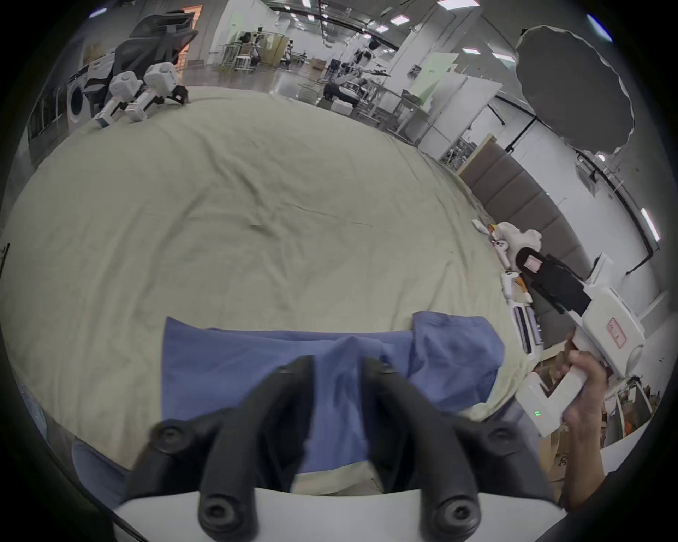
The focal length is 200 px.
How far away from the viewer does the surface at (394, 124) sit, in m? Close to 3.595 metres.
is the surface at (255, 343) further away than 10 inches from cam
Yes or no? No.
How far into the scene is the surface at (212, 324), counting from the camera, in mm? About 152 millimetres from the camera.
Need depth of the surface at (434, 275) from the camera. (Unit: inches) I'd estimate 13.1 inches.
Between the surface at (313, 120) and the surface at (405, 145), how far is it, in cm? ~49.9 centimetres
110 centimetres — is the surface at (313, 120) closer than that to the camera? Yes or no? Yes.
